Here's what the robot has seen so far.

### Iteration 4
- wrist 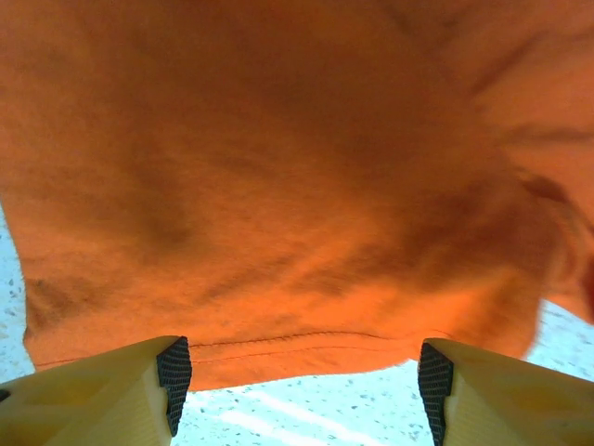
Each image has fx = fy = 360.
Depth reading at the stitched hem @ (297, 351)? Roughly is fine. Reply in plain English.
The camera is 14 cm from the stitched hem @ (297, 351).

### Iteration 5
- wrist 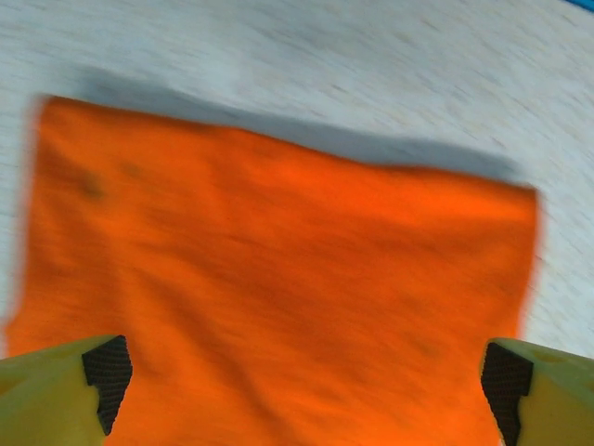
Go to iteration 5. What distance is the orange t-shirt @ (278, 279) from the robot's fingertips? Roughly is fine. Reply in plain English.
Estimated at 11 cm.
